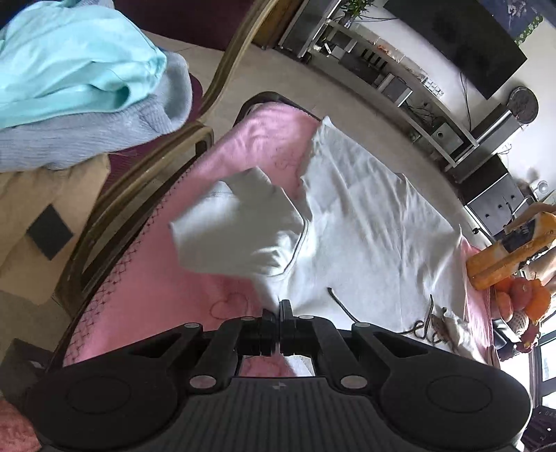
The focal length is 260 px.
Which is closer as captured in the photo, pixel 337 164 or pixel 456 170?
pixel 337 164

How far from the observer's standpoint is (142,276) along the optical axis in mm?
198

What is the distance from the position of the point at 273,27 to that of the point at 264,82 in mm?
726

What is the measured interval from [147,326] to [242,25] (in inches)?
14.89

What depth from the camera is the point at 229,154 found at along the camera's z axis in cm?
31.3

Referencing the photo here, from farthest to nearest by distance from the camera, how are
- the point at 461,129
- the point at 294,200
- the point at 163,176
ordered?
the point at 461,129 → the point at 294,200 → the point at 163,176

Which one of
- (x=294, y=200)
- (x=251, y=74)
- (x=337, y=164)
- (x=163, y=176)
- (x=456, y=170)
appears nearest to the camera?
(x=163, y=176)

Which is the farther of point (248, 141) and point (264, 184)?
point (248, 141)

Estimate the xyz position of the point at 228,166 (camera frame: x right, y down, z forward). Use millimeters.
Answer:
(-62, -98, 302)

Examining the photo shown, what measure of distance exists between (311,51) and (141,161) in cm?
204.1

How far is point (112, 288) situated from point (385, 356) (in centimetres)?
20.3

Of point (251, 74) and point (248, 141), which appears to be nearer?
point (248, 141)

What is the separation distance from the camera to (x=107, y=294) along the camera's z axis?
17.7 cm

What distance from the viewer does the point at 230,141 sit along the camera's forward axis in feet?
1.071

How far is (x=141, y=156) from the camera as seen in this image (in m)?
0.223

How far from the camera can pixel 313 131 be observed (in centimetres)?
43.3

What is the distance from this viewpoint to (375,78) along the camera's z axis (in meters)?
1.665

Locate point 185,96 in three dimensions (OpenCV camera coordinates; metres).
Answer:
(-0.088, -0.143, 0.204)

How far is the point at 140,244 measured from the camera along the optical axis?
210 millimetres

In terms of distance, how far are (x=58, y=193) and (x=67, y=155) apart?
0.025 m

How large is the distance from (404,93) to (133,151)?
6.877 ft

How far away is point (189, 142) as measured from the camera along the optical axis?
0.936 feet

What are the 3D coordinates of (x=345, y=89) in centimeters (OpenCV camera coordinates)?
(54.7, -131.2, 183.2)
